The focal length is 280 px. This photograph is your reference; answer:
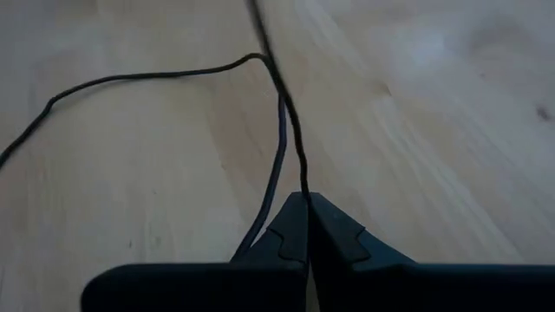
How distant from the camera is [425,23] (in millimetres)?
156

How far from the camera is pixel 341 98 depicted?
137 mm

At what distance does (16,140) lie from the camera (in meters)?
0.139

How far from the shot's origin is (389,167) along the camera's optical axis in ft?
0.388

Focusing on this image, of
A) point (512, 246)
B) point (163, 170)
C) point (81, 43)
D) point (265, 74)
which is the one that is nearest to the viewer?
point (512, 246)

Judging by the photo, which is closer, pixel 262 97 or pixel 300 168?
pixel 300 168

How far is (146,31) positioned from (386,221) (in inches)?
6.74

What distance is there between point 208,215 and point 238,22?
0.118m

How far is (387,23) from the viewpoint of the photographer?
0.518 feet

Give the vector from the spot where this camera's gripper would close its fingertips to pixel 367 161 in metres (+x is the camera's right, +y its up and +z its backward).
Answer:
(0.027, 0.017, -0.011)

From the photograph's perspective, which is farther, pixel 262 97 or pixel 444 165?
pixel 262 97

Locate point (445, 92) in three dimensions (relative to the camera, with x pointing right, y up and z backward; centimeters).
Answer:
(7.9, 3.1, -13.4)

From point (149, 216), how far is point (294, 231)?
0.073 meters

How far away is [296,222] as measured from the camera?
0.078 metres

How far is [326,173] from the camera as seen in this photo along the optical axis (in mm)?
119

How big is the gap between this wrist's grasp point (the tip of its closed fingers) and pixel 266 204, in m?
0.017

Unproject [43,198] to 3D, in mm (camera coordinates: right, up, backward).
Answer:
(-105, -19, -124)

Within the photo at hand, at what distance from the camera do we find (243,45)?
15.8 centimetres

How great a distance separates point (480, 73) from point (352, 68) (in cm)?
6.2

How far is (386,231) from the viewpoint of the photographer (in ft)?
0.348

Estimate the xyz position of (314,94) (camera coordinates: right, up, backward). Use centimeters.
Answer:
(1.7, 3.1, -13.9)

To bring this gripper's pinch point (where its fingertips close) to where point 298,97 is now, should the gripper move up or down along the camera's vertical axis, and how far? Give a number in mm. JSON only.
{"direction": "up", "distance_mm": 48}

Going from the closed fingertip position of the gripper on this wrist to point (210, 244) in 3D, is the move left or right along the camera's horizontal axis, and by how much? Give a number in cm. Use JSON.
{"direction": "left", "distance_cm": 3.8}

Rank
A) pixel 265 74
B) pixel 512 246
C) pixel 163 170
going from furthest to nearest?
1. pixel 265 74
2. pixel 163 170
3. pixel 512 246

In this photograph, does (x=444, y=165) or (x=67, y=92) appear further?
(x=67, y=92)

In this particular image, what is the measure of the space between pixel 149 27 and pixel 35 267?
139 millimetres

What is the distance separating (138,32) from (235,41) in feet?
0.206
